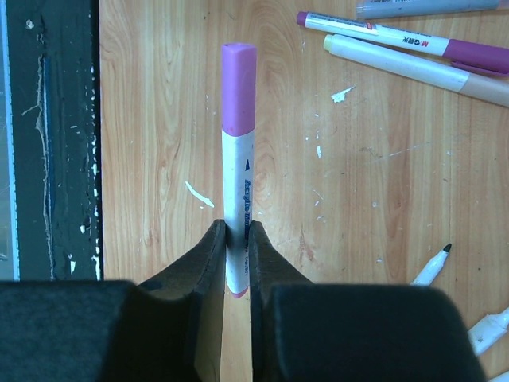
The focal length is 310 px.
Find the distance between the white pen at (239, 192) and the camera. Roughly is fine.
About 126 millimetres.
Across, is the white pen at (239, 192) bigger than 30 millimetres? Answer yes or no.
No.
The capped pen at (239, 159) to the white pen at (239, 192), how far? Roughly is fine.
About 15 millimetres.
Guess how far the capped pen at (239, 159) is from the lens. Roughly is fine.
About 118 millimetres.
